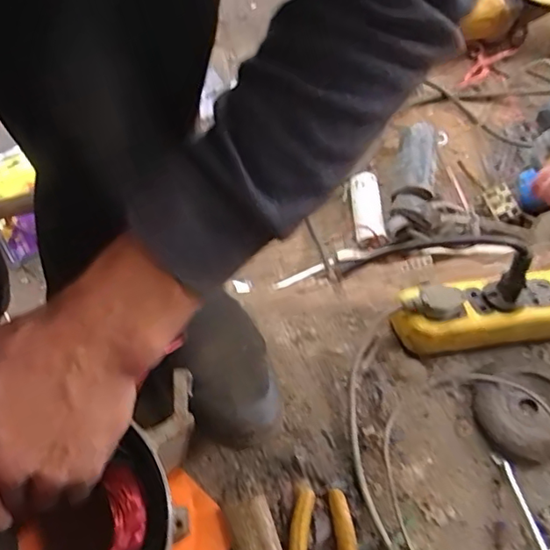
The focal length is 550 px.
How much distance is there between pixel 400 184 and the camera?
775 millimetres

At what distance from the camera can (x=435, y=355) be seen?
54.1 cm

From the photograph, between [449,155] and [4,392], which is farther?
[449,155]

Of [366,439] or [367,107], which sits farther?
[366,439]

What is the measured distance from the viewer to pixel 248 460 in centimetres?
46.2

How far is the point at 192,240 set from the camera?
0.870 feet

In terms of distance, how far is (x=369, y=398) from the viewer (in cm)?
50.5

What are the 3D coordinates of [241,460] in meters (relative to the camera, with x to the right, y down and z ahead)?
(-0.030, 0.159, 0.460)

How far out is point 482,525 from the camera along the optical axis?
1.565 ft

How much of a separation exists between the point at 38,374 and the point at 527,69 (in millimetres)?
886

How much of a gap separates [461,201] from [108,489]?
63.7cm

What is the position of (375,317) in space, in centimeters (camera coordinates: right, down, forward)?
(8.9, 4.2, 55.1)

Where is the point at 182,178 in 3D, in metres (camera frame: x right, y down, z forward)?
(-0.046, -0.046, 0.267)

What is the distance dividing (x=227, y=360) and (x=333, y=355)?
12.0 cm

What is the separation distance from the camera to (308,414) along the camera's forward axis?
0.490 metres

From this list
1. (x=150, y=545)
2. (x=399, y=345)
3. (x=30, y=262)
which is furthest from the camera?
(x=30, y=262)

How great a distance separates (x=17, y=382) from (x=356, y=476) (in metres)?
0.313

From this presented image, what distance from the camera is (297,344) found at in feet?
1.711

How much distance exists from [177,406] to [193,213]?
11.9 cm

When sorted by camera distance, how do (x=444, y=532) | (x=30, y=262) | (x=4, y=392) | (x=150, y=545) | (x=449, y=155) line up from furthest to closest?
(x=449, y=155)
(x=30, y=262)
(x=444, y=532)
(x=150, y=545)
(x=4, y=392)

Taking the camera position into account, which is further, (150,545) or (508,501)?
(508,501)

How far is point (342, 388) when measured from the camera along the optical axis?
506 millimetres

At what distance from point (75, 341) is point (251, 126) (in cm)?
13.5
